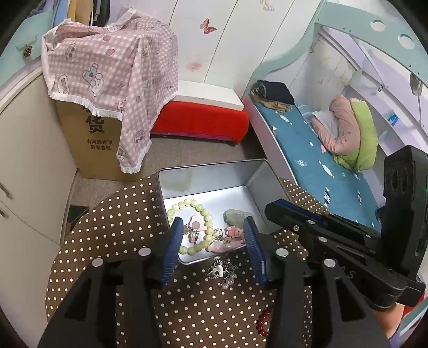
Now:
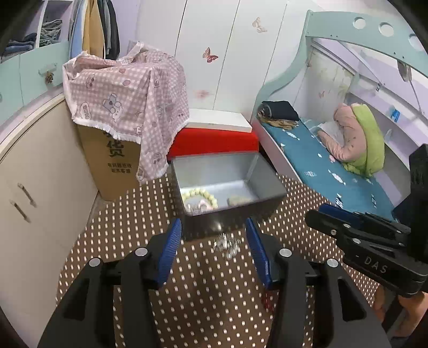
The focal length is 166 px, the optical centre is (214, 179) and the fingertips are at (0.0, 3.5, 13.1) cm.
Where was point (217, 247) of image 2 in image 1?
[212, 275]
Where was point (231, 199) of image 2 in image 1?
[229, 215]
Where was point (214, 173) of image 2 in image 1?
[209, 179]
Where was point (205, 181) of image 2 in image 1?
[198, 188]
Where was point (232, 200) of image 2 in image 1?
[230, 216]
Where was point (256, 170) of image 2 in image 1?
[259, 177]
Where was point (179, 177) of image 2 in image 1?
[164, 184]
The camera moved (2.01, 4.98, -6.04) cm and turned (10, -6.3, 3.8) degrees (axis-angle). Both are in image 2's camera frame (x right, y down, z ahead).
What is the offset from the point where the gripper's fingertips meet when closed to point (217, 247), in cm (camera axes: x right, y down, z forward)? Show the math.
Same point in image 1: (212, 275)
Lens distortion: too large to triangulate
Estimated depth ≈ 20.8 cm
Right of the camera ≈ 0.4 cm
Down from the camera ≈ 9.1 cm
Offset = (right, down, depth) - fingertips = (0.4, 9.1, 20.8) - (0.0, 3.5, 13.1) = (0.4, 5.6, 7.7) cm
Between the fingers? no
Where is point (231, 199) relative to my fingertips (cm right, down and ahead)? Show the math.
Same point in image 1: (229, 215)
Lens distortion: small
Corrected for the turn = (229, 215) rotated by (-10, 6.3, -3.8) degrees = (253, 246)
Disparity in y = 246 - 199 = 47 px
Pixels from centre = 246 - 179 = 67 px
Depth = (focal length · move down - pixels from centre · move ahead) / disparity = (166 · 4.98 - 67 · (-6.04)) / 47 = (826.68 - (-404.68)) / 47 = 1231.36 / 47 = 26.2 cm
Right of the camera = (x - centre x) · depth / focal length = (231 - 214) · 26.2 / 166 = 2.7 cm
Down from the camera = (y - centre y) · depth / focal length = (199 - 179) · 26.2 / 166 = 3.2 cm
Offset = (right, down, depth) - fingertips = (2.7, 3.2, 26.2) - (0.0, 3.5, 13.1) = (2.7, -0.3, 13.1) cm
Between the fingers? no
